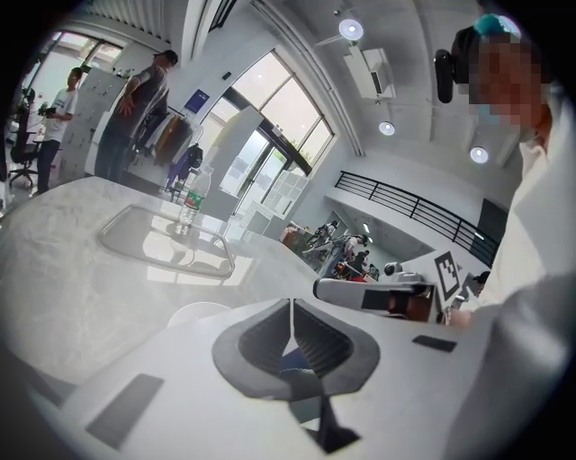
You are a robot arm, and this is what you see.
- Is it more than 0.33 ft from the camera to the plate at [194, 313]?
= Yep.
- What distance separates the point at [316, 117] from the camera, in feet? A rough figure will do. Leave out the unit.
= 12
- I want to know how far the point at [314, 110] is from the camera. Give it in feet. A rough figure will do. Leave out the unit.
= 12
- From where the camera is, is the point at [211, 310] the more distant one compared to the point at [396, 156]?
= Nope.
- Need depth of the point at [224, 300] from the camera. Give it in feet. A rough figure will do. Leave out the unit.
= 1
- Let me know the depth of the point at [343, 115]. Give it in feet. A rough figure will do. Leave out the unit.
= 12
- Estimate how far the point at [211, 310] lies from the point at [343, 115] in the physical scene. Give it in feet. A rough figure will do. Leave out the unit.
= 18
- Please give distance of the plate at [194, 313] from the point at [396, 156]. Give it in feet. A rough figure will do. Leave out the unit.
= 21
